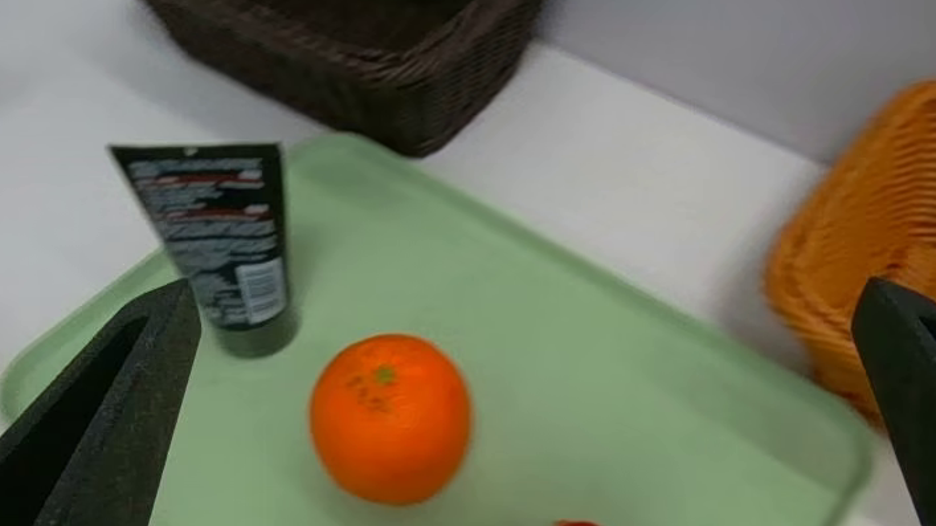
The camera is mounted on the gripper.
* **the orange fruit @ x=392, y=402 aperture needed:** 0.069 m
